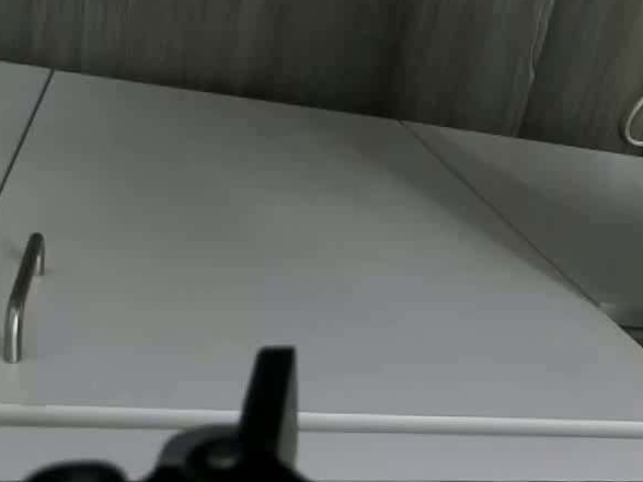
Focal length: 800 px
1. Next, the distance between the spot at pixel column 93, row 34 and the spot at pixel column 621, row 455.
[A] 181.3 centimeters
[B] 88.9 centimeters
[B]
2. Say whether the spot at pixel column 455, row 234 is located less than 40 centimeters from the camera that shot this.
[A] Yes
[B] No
[B]
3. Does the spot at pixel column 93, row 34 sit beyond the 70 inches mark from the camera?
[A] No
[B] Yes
[A]
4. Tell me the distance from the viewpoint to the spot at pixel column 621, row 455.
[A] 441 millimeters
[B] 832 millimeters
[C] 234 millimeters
[A]
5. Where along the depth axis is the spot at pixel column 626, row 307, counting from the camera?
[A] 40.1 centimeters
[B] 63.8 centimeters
[B]
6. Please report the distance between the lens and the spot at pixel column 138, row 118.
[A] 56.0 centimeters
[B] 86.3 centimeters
[B]
